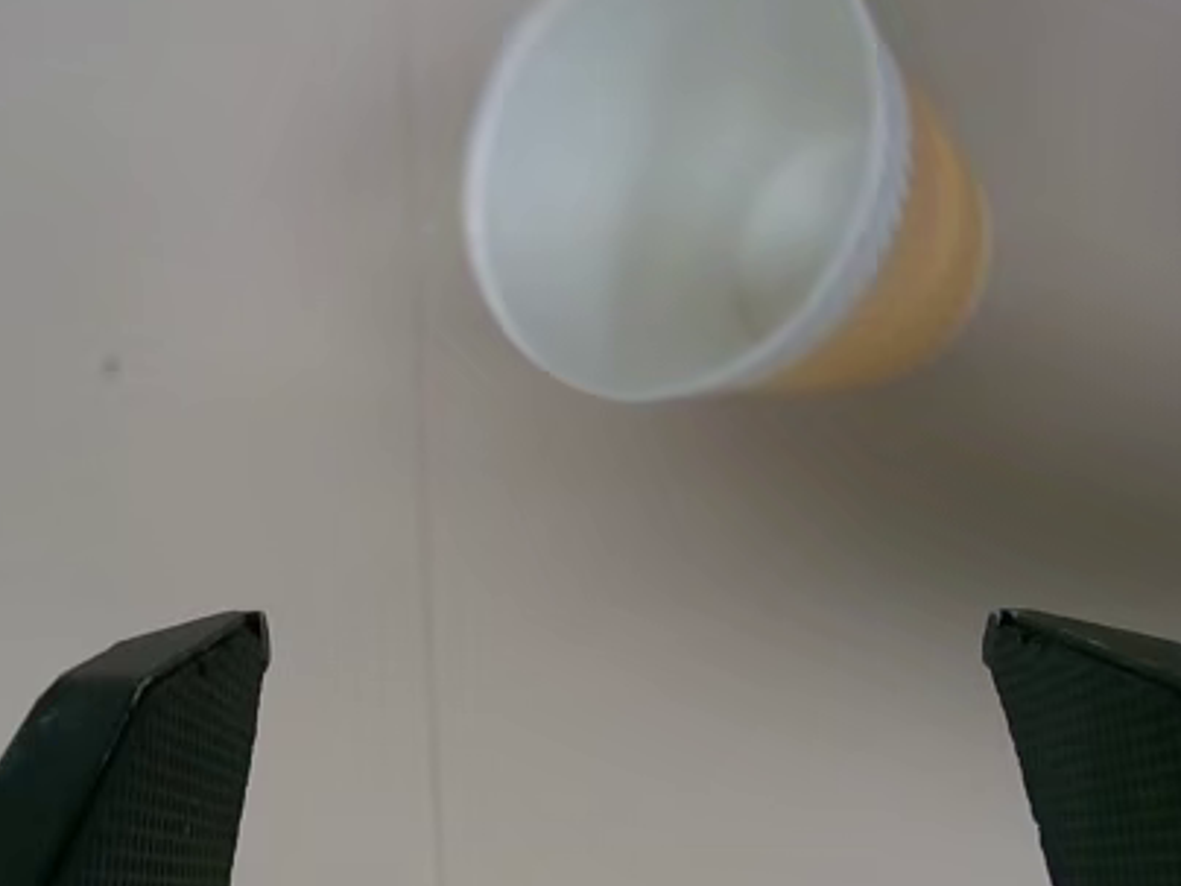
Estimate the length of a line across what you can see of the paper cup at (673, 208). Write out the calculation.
True size ≈ 7.3 cm
Opposite edges: (497, 320), (895, 69)
Size in the image = √((895 − 497)² + (320 − 69)²) = 471 px
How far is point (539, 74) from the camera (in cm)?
19.6
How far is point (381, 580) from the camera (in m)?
0.34
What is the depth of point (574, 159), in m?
0.21
